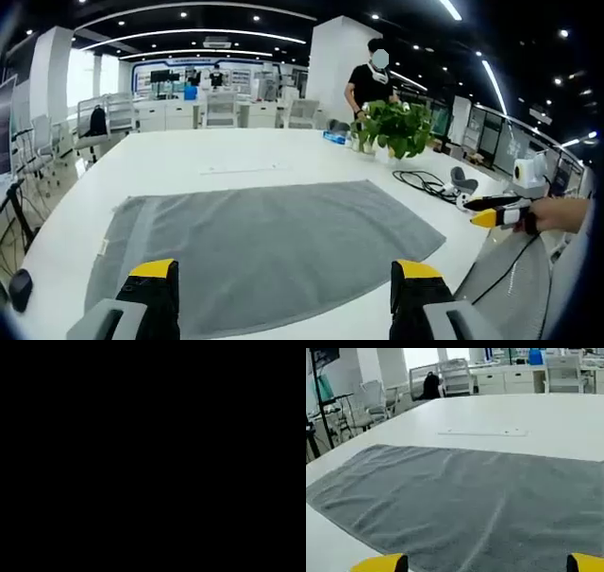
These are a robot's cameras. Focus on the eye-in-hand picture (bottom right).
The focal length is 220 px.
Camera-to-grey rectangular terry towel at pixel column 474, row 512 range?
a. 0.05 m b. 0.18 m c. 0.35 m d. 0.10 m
c
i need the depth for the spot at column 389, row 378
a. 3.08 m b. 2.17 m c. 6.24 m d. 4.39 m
d
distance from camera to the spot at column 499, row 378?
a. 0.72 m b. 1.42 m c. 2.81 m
c
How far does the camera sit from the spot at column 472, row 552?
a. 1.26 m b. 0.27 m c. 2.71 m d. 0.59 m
b
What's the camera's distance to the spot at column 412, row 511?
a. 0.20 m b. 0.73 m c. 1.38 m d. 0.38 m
d
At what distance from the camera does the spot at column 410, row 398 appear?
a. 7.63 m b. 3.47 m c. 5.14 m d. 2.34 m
b
